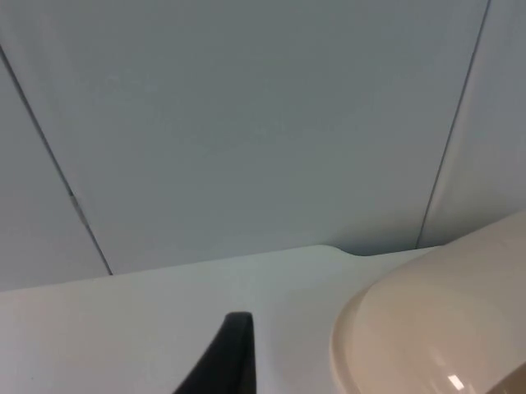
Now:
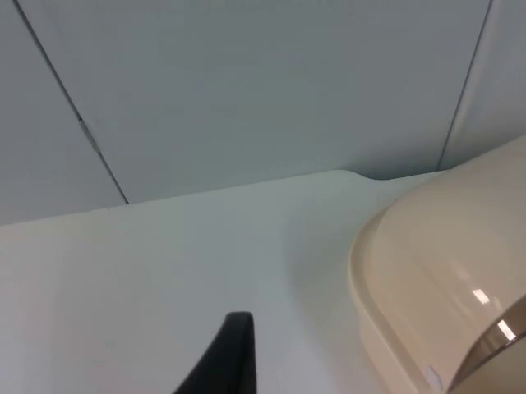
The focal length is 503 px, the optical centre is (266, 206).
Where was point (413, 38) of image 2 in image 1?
[390, 127]
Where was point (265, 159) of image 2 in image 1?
[250, 234]
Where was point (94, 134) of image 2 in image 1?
[84, 207]
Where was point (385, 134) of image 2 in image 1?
[365, 212]
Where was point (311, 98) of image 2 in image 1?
[295, 178]
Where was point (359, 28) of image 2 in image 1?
[340, 117]
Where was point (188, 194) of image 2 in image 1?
[173, 267]
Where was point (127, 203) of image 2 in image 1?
[111, 274]
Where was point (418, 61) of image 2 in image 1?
[395, 148]
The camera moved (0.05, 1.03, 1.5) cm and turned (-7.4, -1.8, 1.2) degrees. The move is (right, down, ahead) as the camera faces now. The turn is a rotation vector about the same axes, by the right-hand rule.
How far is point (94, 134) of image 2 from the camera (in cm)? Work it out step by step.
Same point in image 1: (84, 207)
Lens distortion: small
Without the rotation = (84, 207) rotated by (7.4, 1.8, -1.2) degrees = (100, 146)
Parallax in y = 146 - 134 = 12 px
Pixels from centre = 146 - 206 = -60 px
Depth = (focal length × move down - pixels from centre × move ahead) / parallax = (503 × 1.03 - (-60) × 1.5) / 12 = (518.09 - (-90)) / 12 = 608.09 / 12 = 50.7 cm
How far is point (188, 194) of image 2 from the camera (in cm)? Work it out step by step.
Same point in image 1: (173, 267)
Lens distortion: small
Without the rotation = (173, 267) rotated by (7.4, 1.8, -1.2) degrees = (191, 203)
Parallax in y = 203 - 194 = 9 px, too small to triangulate
Depth ≈ 62.3 cm
